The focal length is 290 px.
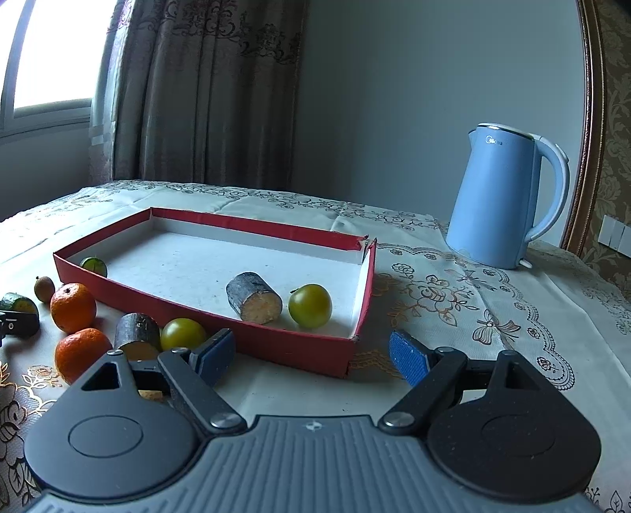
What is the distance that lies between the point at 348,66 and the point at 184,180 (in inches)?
33.55

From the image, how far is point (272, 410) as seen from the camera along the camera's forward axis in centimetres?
16.1

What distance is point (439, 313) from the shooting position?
281mm

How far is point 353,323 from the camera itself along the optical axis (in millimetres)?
245

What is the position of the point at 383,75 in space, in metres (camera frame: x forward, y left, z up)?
(1.038, -0.294, 0.787)

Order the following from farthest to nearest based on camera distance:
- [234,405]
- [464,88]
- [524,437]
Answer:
[464,88]
[234,405]
[524,437]

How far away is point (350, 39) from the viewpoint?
3.426 ft

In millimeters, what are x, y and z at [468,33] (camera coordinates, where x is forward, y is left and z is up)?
(796, -628, 932)

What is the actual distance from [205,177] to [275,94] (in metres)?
0.543

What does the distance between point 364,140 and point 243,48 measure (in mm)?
655

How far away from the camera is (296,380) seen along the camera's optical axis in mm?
187

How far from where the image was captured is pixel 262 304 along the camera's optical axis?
22.4cm

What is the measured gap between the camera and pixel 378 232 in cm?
49.5

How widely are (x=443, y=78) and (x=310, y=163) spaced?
0.719 m

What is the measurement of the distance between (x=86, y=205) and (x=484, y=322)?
0.725m

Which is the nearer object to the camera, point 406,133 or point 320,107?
point 406,133

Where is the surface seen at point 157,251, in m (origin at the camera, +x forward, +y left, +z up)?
(0.330, 0.193, 0.015)

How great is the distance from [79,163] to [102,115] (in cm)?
18.7

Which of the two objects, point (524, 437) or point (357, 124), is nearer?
point (524, 437)

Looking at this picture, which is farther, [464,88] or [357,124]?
[357,124]

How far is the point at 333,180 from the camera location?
129.4 centimetres

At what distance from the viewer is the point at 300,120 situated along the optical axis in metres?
1.290

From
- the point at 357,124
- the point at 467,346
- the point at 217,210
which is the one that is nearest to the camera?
the point at 467,346
